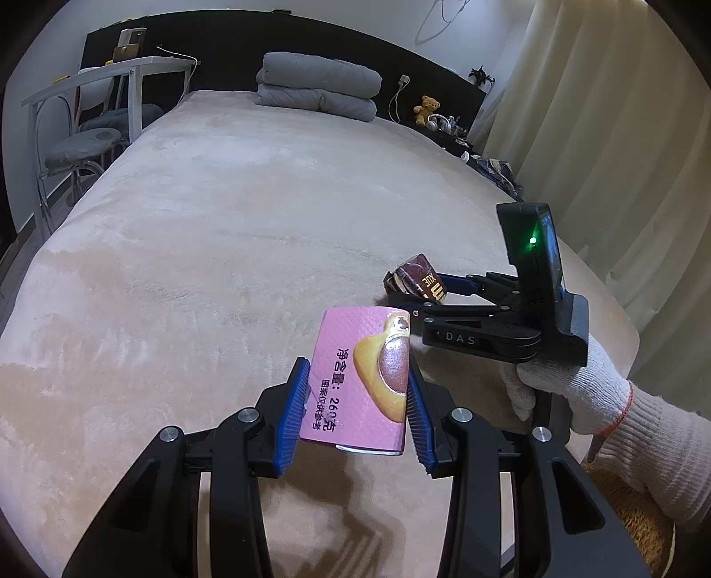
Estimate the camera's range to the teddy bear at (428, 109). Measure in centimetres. Looks like 165.8 cm.
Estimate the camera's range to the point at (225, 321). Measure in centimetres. Looks like 20.0 cm.
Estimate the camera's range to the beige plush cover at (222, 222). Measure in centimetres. Looks like 27.4 cm.
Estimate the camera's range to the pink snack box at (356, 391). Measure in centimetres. Looks like 9.9 cm.
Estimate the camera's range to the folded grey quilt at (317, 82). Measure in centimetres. Looks like 102.0 cm.
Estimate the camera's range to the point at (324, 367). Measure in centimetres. Looks like 10.9 cm.
